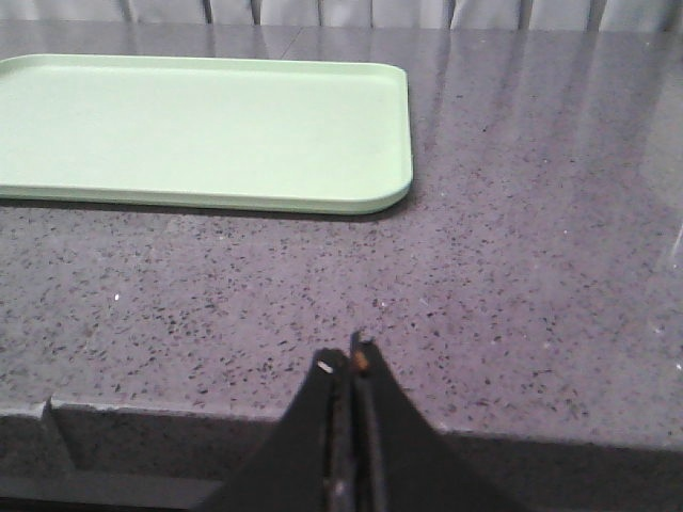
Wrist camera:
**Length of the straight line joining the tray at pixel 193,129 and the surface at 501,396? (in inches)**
11.4 inches

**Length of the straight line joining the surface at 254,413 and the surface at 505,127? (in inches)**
12.0 inches

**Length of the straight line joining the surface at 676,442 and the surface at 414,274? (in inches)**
4.5 inches

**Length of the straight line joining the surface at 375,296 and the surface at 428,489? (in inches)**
6.5 inches

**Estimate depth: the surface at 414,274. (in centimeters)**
24.2 centimeters

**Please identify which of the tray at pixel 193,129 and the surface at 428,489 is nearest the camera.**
the surface at 428,489

